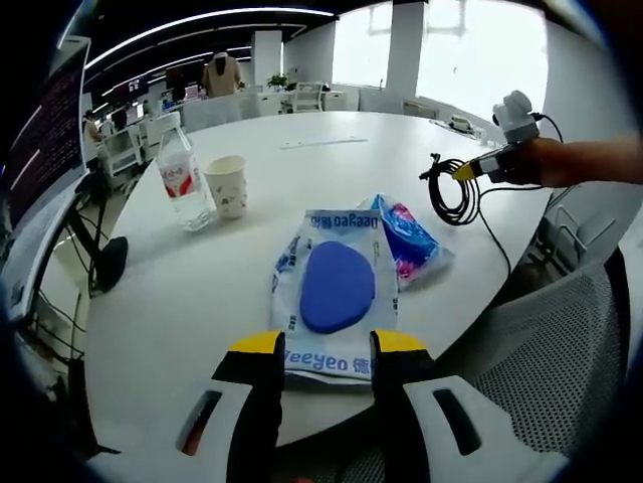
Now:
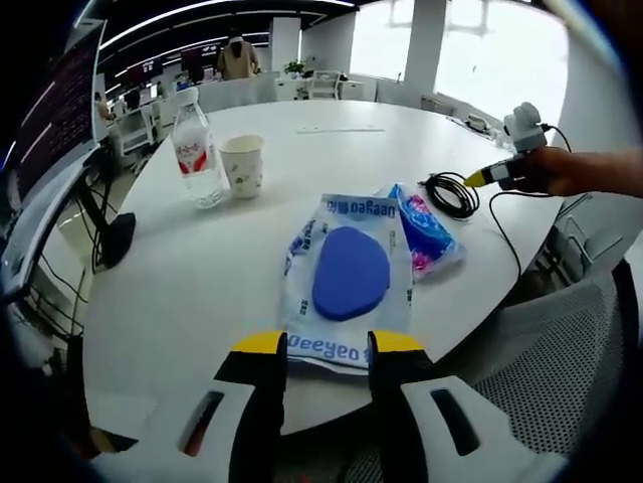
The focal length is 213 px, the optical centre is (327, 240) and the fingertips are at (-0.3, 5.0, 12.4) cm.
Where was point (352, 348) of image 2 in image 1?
[340, 359]
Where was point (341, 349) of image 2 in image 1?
[329, 361]
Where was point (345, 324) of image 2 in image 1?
[332, 336]
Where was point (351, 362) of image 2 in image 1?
[340, 373]
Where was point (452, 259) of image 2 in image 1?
[437, 264]
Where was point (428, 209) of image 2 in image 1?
[412, 216]
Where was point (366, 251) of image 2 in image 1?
[350, 263]
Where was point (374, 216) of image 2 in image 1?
[357, 229]
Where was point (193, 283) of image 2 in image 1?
[186, 304]
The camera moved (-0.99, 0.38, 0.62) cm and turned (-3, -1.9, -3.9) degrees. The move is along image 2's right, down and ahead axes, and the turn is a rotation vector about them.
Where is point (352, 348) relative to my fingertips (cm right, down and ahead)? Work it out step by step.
Same point in image 1: (340, 359)
Lens distortion: too large to triangulate
Estimated depth: about 15.0 cm
Right of the camera: about 1.9 cm
Down from the camera: about 8.4 cm
Offset = (right, down, depth) - fingertips = (1.9, 8.4, 15.0) - (-0.3, 5.0, 12.4) = (2.2, 3.4, 2.6) cm
Is that point where the fingertips would close? no
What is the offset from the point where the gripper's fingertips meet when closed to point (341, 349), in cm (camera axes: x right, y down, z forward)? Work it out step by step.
Same point in image 1: (329, 361)
Lens distortion: too large to triangulate
Estimated depth: about 14.6 cm
Right of the camera: about 1.0 cm
Down from the camera: about 8.3 cm
Offset = (right, down, depth) - fingertips = (1.0, 8.3, 14.6) - (-0.3, 5.0, 12.4) = (1.3, 3.3, 2.2) cm
Is that point where the fingertips would close? no
